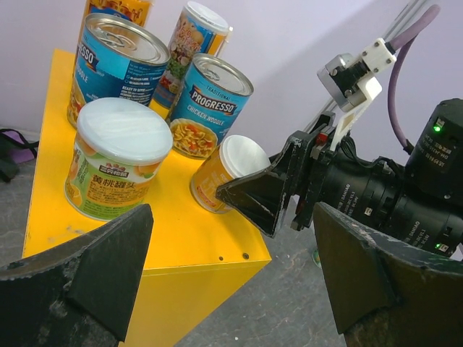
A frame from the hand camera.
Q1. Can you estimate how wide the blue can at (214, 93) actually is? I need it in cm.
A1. 7.6

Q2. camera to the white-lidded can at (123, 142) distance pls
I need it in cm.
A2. 21.3

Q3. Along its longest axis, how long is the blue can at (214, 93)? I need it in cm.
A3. 13.4

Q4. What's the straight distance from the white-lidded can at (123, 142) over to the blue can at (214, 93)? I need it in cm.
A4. 14.3

